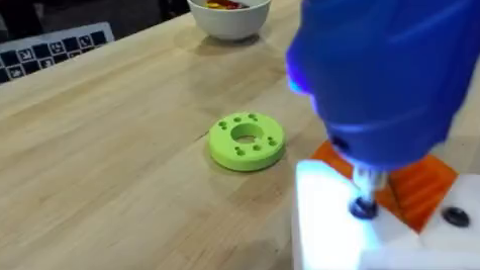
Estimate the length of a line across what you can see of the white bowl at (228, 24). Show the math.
Actual size ≈ 13.1 cm
Edges: (191, 11), (268, 11)
Size in pixels = 268 − 191 = 77 px
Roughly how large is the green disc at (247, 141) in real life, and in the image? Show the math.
Actual size ≈ 8.5 cm
Edges: (209, 141), (284, 141)
Size in pixels = 284 − 209 = 75 px
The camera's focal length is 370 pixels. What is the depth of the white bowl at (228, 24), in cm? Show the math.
Depth = focal length × actual size ÷ size in pixels = 370 × 13.1 ÷ 77 = 62.9 cm
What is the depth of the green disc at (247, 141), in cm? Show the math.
Depth = focal length × actual size ÷ size in pixels = 370 × 8.5 ÷ 75 = 41.9 cm
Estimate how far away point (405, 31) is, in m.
0.10
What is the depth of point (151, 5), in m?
3.36
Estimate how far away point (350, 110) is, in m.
0.12
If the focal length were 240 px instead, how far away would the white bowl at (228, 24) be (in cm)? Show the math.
Depth = focal length × actual size ÷ size in pixels = 240 × 13.1 ÷ 77 = 40.8 cm
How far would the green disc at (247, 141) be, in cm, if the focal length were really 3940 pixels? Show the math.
Depth = focal length × actual size ÷ size in pixels = 3940 × 8.5 ÷ 75 = 446.5 cm
